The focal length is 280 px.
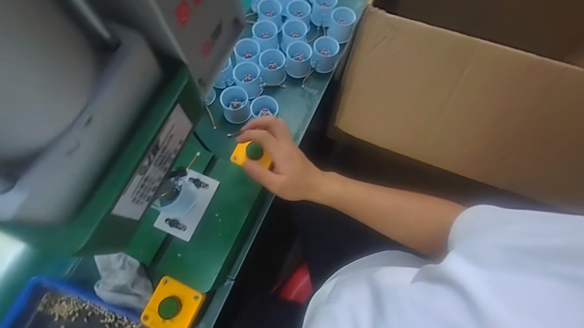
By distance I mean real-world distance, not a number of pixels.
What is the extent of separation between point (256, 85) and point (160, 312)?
1.382 ft

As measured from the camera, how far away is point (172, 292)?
1.326 ft

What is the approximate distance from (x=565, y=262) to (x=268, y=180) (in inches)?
11.78

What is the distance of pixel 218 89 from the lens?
22.77 inches

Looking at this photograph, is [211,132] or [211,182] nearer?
[211,182]

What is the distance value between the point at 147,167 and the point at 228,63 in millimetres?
441

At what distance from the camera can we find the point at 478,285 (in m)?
0.222

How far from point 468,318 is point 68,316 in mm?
545

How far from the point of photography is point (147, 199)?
0.190 metres

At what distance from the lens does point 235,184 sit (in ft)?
1.464

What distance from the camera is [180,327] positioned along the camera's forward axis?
0.392 metres

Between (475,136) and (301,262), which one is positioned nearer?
(475,136)

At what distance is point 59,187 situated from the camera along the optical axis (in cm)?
14.3

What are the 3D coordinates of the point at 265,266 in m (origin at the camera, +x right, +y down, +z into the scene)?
(-0.077, 0.293, 0.802)

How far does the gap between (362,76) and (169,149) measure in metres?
0.406

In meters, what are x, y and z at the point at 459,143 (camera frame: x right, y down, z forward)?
(0.391, -0.048, 0.656)

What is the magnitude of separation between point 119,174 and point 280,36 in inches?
21.02

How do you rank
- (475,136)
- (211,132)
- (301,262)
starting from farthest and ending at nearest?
(301,262)
(475,136)
(211,132)

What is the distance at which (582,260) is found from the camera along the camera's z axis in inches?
7.31

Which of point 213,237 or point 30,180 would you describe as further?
point 213,237

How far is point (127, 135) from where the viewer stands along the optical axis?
166 millimetres

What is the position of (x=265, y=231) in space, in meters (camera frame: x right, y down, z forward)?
(-0.078, 0.196, 0.810)

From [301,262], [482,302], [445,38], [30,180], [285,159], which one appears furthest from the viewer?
[301,262]
